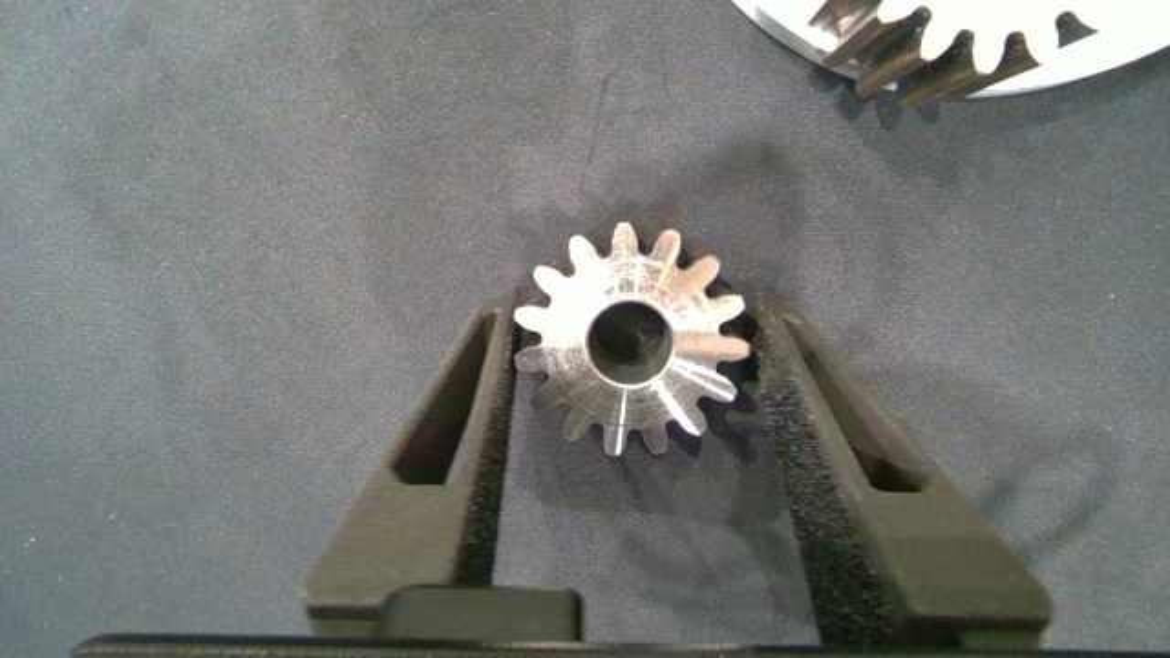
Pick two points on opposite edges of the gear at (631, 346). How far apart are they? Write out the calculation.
Actual size ≈ 3.6 cm
Edge pixels: (626, 223), (635, 428)
Size in pixels = sqrt((635 - 626)^2 + (428 - 223)^2) = 205 px
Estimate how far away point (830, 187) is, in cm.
12.8
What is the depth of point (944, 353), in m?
0.132
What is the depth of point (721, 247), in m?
0.130
